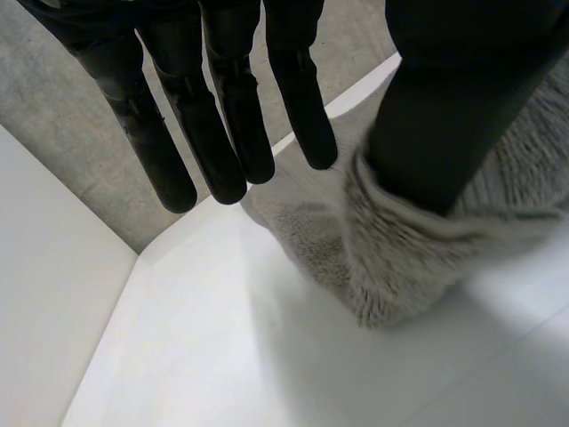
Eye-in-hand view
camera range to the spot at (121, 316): 42.3 centimetres.
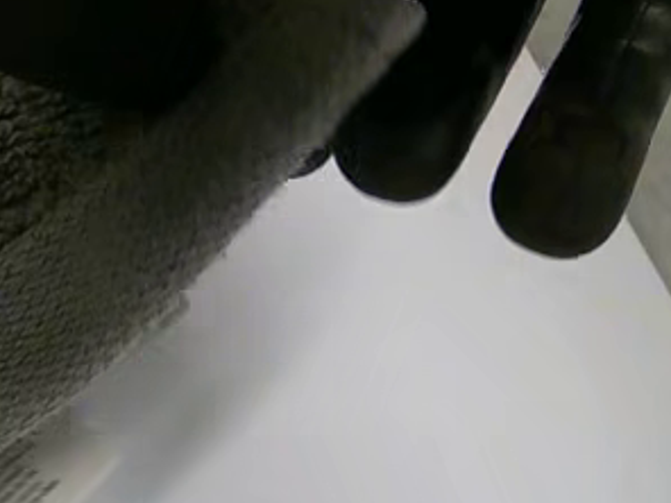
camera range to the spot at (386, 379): 29.0 centimetres.
